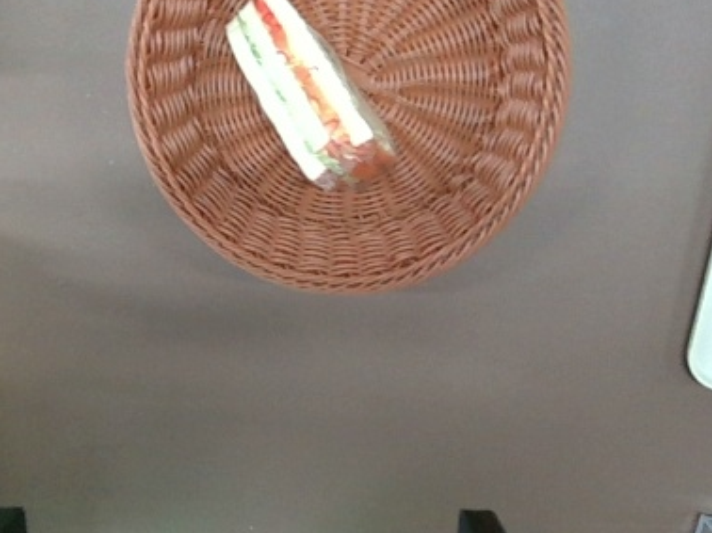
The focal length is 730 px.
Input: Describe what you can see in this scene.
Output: A round brown basket sits on a plain grey-brown surface, with a wrapped sandwich lying inside it. Part of a pale object with a rounded corner shows at the right edge, and two dark tips poke in along the bottom. The rest of the surface is mostly bare.
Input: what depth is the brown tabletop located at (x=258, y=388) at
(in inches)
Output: About 24.6 in from the camera.
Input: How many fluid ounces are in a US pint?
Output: There are 16 US fluid ounces in a US pint.
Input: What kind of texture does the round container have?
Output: It has a woven, wicker-like texture with strands radiating out from the centre.
